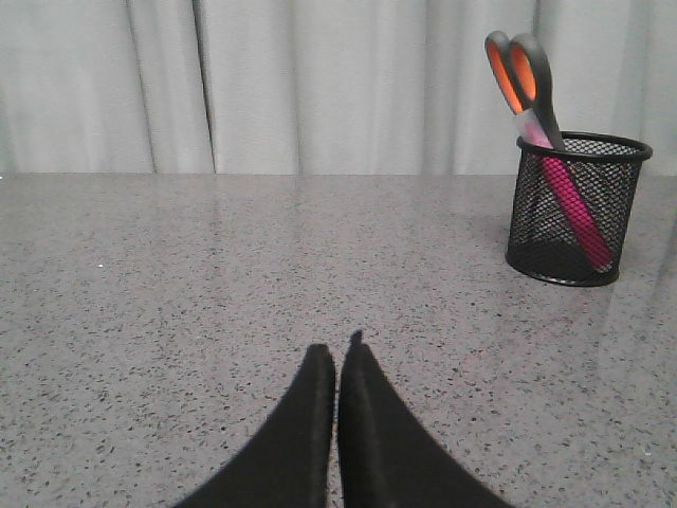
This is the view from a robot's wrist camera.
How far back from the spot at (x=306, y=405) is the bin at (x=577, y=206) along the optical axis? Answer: The bin at (x=577, y=206) is 27.4 cm farther back.
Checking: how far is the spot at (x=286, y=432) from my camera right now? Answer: Roughly 7.7 cm.
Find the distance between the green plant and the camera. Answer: No green plant in view, so I can't say.
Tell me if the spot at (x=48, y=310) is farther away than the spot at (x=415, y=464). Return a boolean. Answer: True
